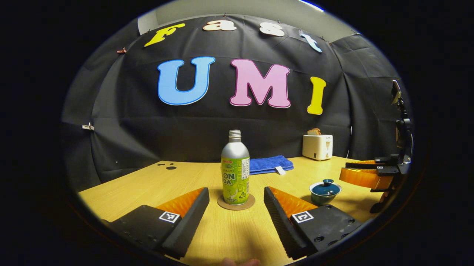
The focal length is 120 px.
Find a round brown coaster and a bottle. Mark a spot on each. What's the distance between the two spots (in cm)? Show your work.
Round brown coaster: at (244, 206), depth: about 21.7 cm
Bottle: at (234, 155), depth: about 22.4 cm
Gap across the image: about 13.3 cm
Depth gap = 22.4 - 21.7 = 0.7 cm
Straight-line distance = sqrt(gap across the image^2 + depth gap^2) = sqrt(13.3^2 + 0.7^2) = 13.3 cm
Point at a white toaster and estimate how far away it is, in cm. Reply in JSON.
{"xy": [316, 143], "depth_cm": 63.2}
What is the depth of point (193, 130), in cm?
58.1
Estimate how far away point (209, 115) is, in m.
0.583
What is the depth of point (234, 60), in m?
0.552
